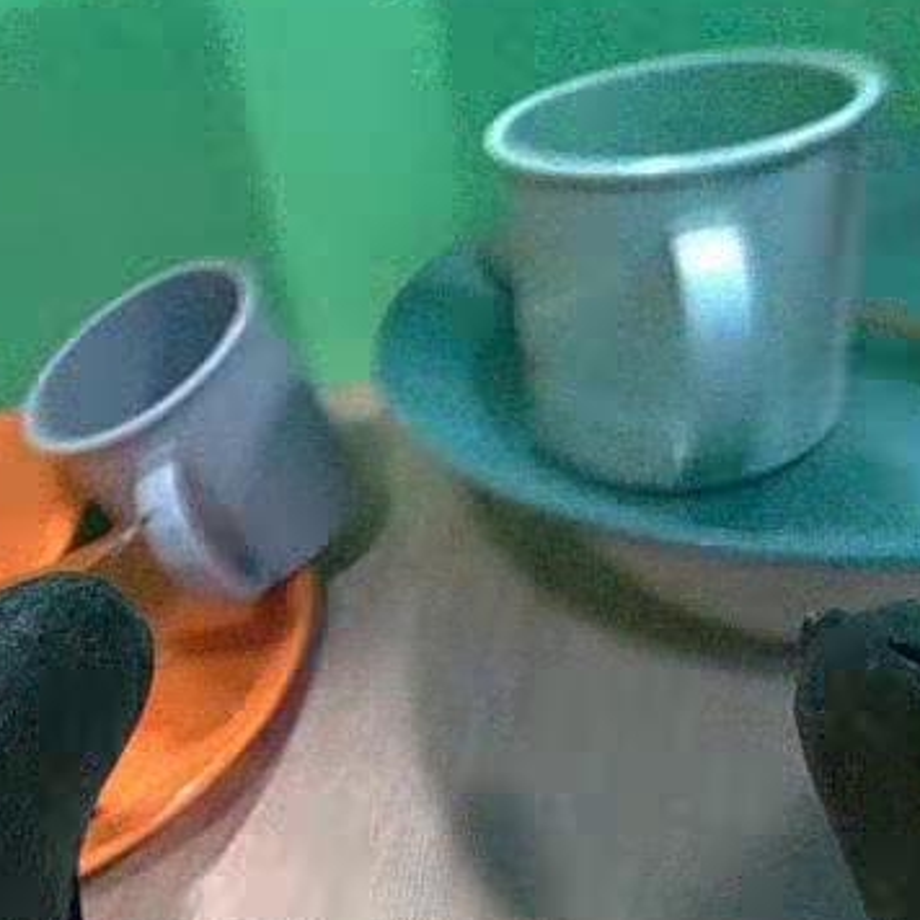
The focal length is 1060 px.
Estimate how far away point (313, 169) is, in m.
0.396
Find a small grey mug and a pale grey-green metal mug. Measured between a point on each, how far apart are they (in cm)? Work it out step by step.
Small grey mug: pixel (177, 404), depth ≈ 26.9 cm
Pale grey-green metal mug: pixel (675, 249), depth ≈ 19.3 cm
Difference across the image ≈ 10.8 cm
Depth difference = 26.9 - 19.3 = 7.6 cm
Distance = √(difference across the image² + depth difference²) = √(10.8² + 7.6²) = 13.2 cm
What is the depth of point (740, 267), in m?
0.195
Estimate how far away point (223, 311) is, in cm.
31.0
